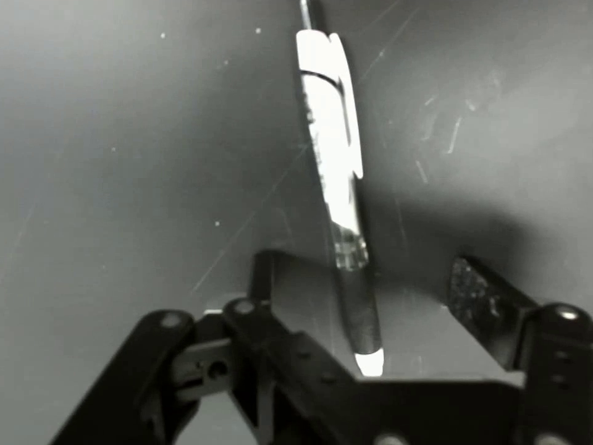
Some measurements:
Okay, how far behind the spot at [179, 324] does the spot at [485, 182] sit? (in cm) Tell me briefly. Approximately 4.3 cm.
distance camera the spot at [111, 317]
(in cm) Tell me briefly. Close to 18.0 cm.
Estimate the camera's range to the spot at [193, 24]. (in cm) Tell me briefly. Looks like 14.1 cm.
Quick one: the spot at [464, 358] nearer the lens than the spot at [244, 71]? no
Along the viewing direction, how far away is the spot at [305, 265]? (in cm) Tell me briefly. Depth: 16.9 cm.
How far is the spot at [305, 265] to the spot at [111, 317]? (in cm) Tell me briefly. About 8.2 cm, straight-line.
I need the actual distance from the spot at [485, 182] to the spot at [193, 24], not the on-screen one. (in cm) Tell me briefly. Looks like 10.8 cm.
